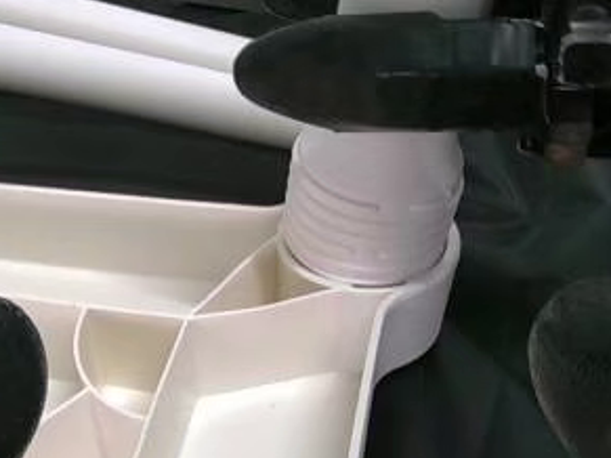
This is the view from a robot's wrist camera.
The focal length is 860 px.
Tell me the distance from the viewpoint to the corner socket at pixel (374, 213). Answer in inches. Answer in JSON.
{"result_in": 9.1}
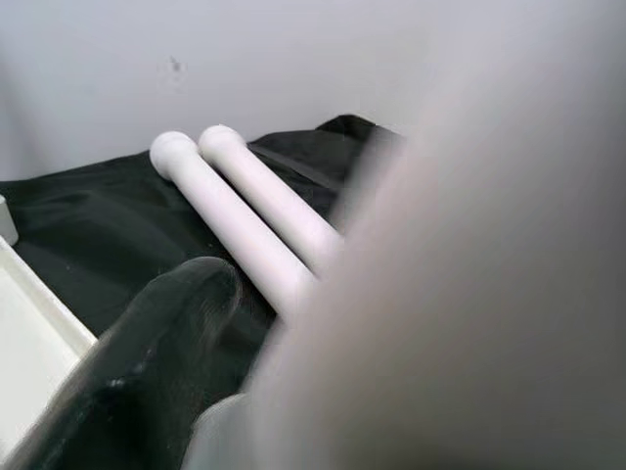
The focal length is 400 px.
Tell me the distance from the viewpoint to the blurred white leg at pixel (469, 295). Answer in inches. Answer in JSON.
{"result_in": 3.5}
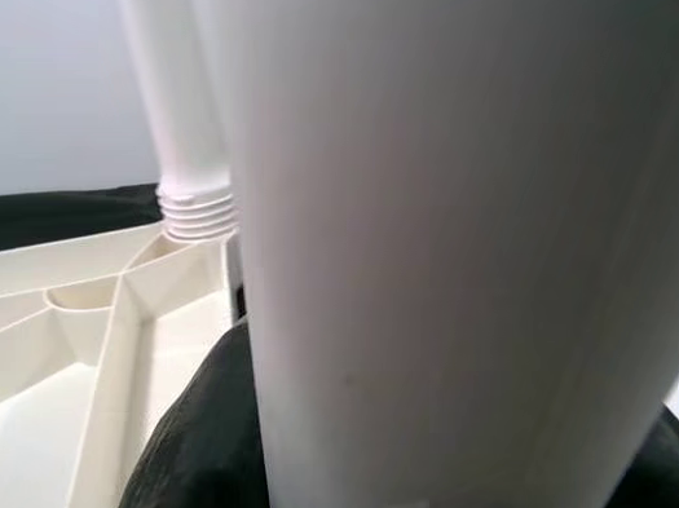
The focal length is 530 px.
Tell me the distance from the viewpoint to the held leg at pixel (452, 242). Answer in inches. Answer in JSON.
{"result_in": 1.8}
